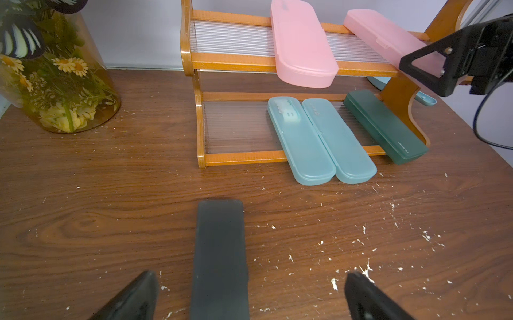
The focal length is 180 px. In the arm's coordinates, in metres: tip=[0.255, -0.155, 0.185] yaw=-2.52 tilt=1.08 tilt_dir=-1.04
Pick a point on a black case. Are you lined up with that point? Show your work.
Black case: pixel (219, 257)
Going straight down, the gripper lands at: (237, 291)
Error right in the picture ≈ -0.024 m
Error up in the picture ≈ 0.035 m
Picture right, in the arm's axes = (cos(yaw), sin(yaw)) = (cos(-2.52), sin(-2.52)) = (-0.813, -0.582)
Picture up, in the arm's axes = (-sin(yaw), cos(yaw)) = (0.582, -0.813)
Move = error right · picture right + error up · picture up = -0.024 · (-0.813, -0.582) + 0.035 · (0.582, -0.813) = (0.040, -0.014) m
Target = tip + move = (0.255, -0.155) + (0.040, -0.014) = (0.295, -0.169) m
Distance to move = √(0.040² + (-0.014)²) = 0.042 m
Lined up (within 0.02 m)? 0.042 ≥ 0.02, so no
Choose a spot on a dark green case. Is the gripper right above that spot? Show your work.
Dark green case: pixel (386, 127)
Going straight down, the gripper lands at: (237, 291)
Error right in the picture ≈ 0.305 m
Error up in the picture ≈ 0.283 m
Picture right, in the arm's axes = (cos(yaw), sin(yaw)) = (cos(-2.52), sin(-2.52)) = (-0.813, -0.582)
Picture up, in the arm's axes = (-sin(yaw), cos(yaw)) = (0.582, -0.813)
Move = error right · picture right + error up · picture up = 0.305 · (-0.813, -0.582) + 0.283 · (0.582, -0.813) = (-0.083, -0.408) m
Target = tip + move = (0.255, -0.155) + (-0.083, -0.408) = (0.172, -0.563) m
Distance to move = √((-0.083)² + (-0.408)²) = 0.416 m
Lined up (within 0.02 m)? 0.416 ≥ 0.02, so no
